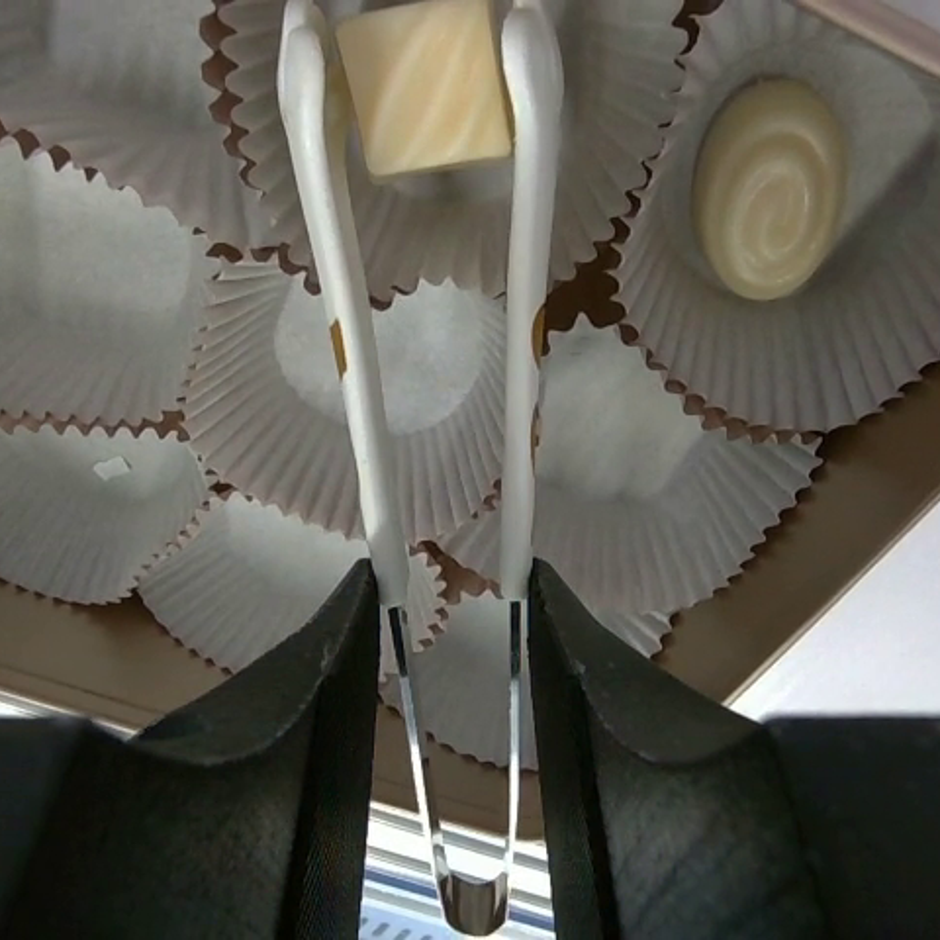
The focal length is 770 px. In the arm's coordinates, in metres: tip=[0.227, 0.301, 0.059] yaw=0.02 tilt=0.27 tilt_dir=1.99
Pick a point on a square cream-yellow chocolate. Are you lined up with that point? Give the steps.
Square cream-yellow chocolate: pixel (418, 59)
Going straight down, the gripper lands at: (466, 511)
Error right in the image ≈ -0.007 m
Error up in the image ≈ 0.088 m
Image right, in the arm's axes = (cos(yaw), sin(yaw)) = (cos(0.02), sin(0.02)) = (1.000, 0.020)
Image up, in the arm's axes = (-sin(yaw), cos(yaw)) = (-0.020, 1.000)
Move = error right × image right + error up × image up = -0.007 × (1.000, 0.020) + 0.088 × (-0.020, 1.000) = (-0.009, 0.088) m
Goal = tip + move = (0.227, 0.301) + (-0.009, 0.088) = (0.218, 0.389) m
Distance to move = √((-0.009)² + 0.088²) = 0.088 m
Lined up (within 0.02 m)? 0.088 ≥ 0.02, so no
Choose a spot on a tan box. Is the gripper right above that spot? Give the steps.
Tan box: pixel (100, 660)
Going straight down, the gripper lands at: (466, 511)
Error right in the image ≈ -0.091 m
Error up in the image ≈ -0.044 m
Image right, in the arm's axes = (cos(yaw), sin(yaw)) = (cos(0.02), sin(0.02)) = (1.000, 0.020)
Image up, in the arm's axes = (-sin(yaw), cos(yaw)) = (-0.020, 1.000)
Move = error right × image right + error up × image up = -0.091 × (1.000, 0.020) + (-0.044) × (-0.020, 1.000) = (-0.090, -0.046) m
Goal = tip + move = (0.227, 0.301) + (-0.090, -0.046) = (0.137, 0.255) m
Distance to move = √((-0.090)² + (-0.046)²) = 0.101 m
Lined up (within 0.02 m)? 0.101 ≥ 0.02, so no
